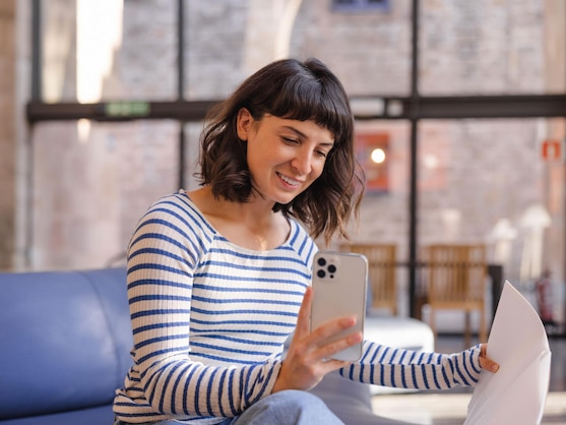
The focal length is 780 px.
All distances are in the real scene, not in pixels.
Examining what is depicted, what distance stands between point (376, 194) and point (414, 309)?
1.28 m

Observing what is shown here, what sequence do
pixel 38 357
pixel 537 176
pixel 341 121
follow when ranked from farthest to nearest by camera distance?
pixel 537 176, pixel 38 357, pixel 341 121

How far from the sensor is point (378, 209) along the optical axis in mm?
8348

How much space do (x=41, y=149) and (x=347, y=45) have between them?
3.64 meters

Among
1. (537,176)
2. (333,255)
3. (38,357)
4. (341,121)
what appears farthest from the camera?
(537,176)

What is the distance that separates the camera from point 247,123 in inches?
62.8

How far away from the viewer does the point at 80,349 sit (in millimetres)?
2408

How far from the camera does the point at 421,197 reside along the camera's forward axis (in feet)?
27.3

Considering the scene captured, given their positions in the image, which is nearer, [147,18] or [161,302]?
[161,302]

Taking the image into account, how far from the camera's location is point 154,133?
8.73 m

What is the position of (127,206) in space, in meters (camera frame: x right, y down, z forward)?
(-1.74, -0.06, 8.77)

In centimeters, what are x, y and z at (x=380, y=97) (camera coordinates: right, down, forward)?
(103, -122, 829)

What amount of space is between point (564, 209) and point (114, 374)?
6680 millimetres

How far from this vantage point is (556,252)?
26.8ft

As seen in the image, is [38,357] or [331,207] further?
[38,357]

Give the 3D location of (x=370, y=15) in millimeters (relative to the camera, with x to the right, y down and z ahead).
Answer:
(948, -2132, 8481)

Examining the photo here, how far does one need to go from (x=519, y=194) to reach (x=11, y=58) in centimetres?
569

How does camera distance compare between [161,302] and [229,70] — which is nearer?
[161,302]

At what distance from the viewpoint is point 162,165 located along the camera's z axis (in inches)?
344

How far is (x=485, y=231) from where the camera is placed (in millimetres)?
8243

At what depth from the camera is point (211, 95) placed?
8674 mm

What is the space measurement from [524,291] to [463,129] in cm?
183

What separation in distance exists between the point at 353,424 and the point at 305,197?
0.73 meters
